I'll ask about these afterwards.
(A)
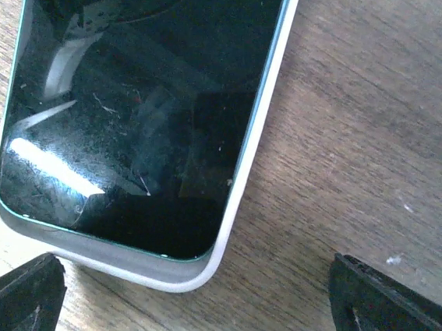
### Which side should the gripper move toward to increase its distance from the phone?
right

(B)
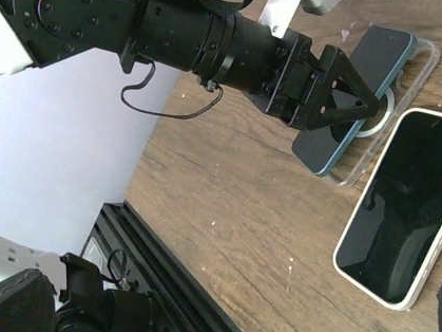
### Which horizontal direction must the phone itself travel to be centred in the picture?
left

